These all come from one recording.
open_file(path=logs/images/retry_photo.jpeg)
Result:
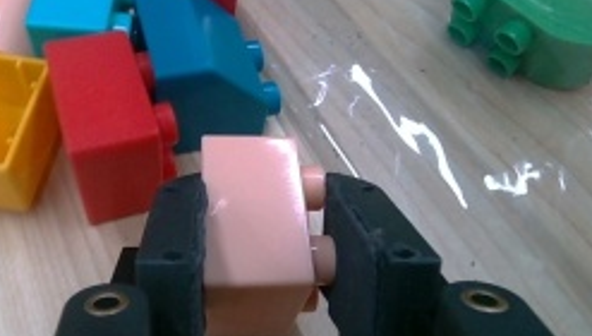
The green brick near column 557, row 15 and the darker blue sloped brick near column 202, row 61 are 9.8 cm apart.
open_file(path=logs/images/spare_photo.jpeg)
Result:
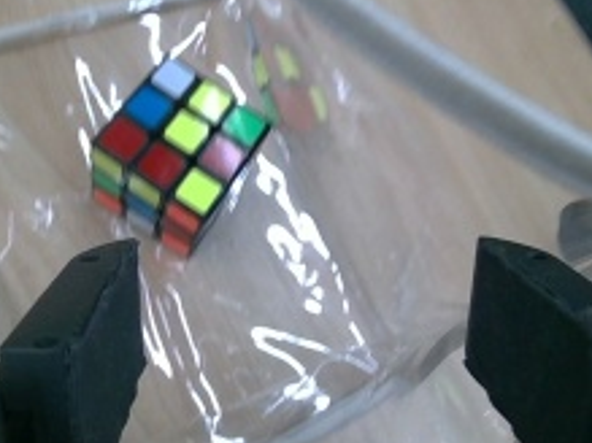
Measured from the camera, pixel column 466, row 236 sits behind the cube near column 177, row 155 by 9.6 cm.
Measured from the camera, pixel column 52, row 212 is 27.1 cm away.
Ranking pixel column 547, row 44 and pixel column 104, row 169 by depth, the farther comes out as pixel column 547, row 44.
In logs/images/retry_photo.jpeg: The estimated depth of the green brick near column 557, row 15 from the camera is 15.0 cm.
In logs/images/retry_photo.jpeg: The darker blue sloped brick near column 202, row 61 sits 11.5 cm from the camera.
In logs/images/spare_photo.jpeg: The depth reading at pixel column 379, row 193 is 32.6 cm.
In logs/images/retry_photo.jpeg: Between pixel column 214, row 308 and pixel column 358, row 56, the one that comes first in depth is pixel column 214, row 308.
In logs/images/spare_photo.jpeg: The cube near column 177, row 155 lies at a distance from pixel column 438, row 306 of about 16.2 cm.
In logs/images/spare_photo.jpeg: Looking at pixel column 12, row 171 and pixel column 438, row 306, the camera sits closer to pixel column 12, row 171.
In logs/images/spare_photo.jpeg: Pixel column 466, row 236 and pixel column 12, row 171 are 23.9 cm apart.
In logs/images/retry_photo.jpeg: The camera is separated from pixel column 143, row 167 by 11.0 cm.
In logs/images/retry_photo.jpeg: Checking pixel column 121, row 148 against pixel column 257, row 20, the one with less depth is pixel column 121, row 148.
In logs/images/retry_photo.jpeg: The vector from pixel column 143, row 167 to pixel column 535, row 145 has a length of 11.6 cm.
